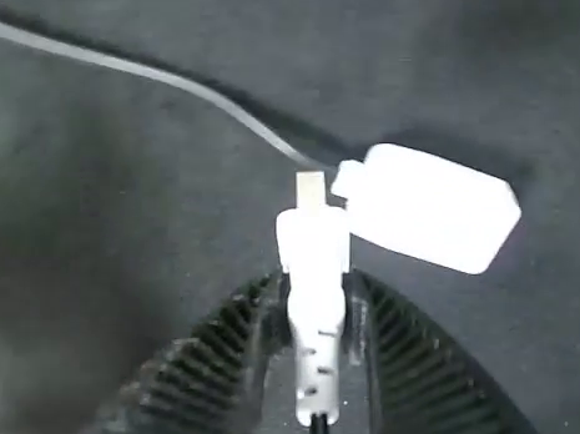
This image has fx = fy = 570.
In a Ken Burns effect going from the small white rounded outlet block seen at [433, 208] to the white two-prong plug, does the view drift left or right? Answer in JSON. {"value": "left"}
Reading the objects left to right like words in a sentence, does the white two-prong plug come before or after the small white rounded outlet block seen at [433, 208]? Answer in JSON. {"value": "before"}
Using a camera frame where z increases straight out from the lens, is the z value of the white two-prong plug smaller than that of the small white rounded outlet block seen at [433, 208]? Answer in JSON. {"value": "yes"}
